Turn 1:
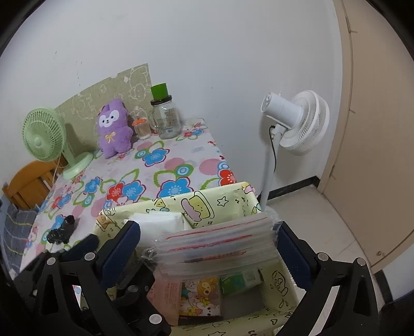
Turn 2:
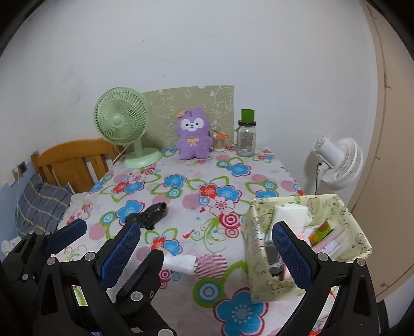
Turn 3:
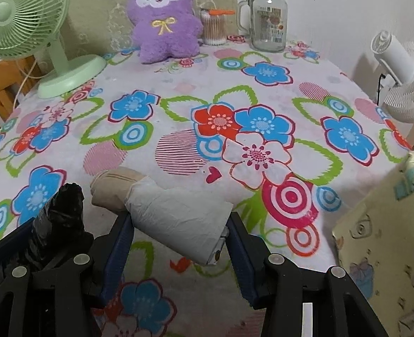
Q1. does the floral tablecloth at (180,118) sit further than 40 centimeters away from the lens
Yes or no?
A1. No

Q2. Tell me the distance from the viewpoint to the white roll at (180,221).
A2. About 10.5 centimeters

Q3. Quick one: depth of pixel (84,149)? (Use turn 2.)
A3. About 70.0 centimeters

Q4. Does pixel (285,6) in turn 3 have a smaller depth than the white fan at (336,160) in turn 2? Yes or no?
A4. Yes

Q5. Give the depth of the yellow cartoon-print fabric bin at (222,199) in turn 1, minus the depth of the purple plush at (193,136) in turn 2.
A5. -42.0 centimeters

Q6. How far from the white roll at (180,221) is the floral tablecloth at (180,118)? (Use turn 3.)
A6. About 17.3 centimeters

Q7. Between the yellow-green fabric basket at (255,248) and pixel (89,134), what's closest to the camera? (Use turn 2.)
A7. The yellow-green fabric basket at (255,248)

